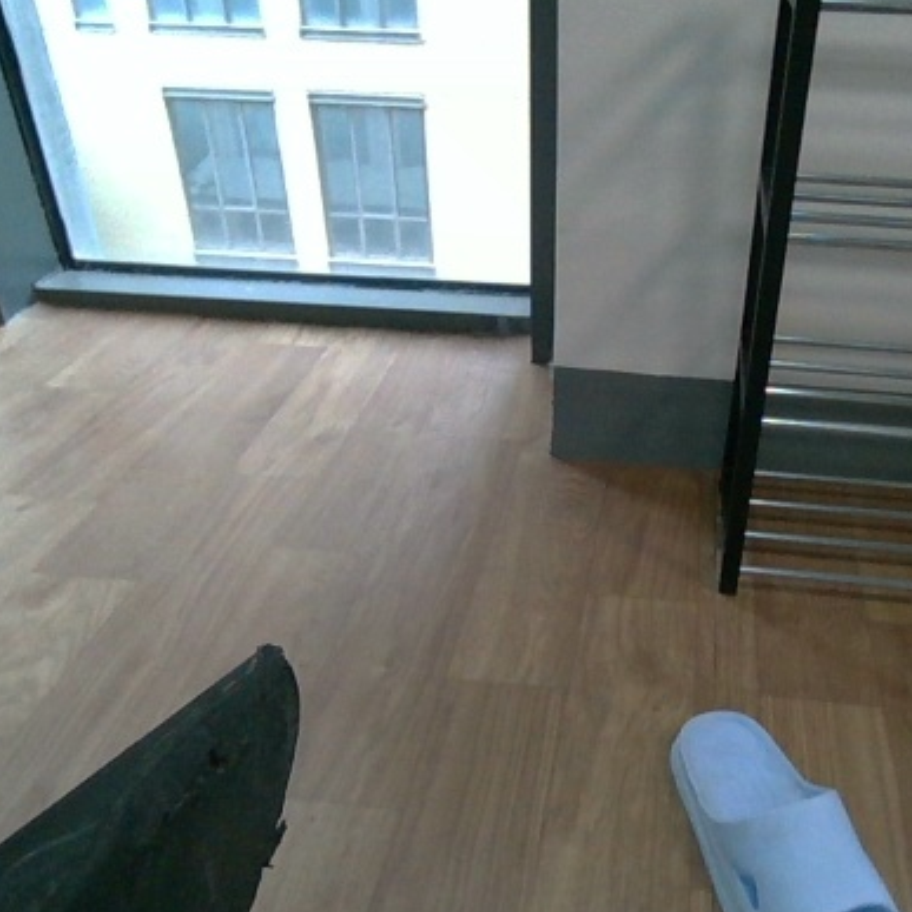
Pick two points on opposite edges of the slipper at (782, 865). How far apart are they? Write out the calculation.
True size: about 10.4 cm
Endpoints: (716, 899), (855, 829)
Size in the image = sqrt((855 - 716)^2 + (899 - 829)^2) = 156 px
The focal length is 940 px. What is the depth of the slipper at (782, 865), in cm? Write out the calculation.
Distance from the camera = focal length * true size / size in the image = 940 * 10.4 / 156 = 62.7 cm
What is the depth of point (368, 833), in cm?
66.2
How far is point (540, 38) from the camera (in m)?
1.006
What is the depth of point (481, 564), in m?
0.919
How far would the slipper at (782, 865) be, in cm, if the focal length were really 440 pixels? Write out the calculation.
Distance from the camera = focal length * true size / size in the image = 440 * 10.4 / 156 = 29.3 cm
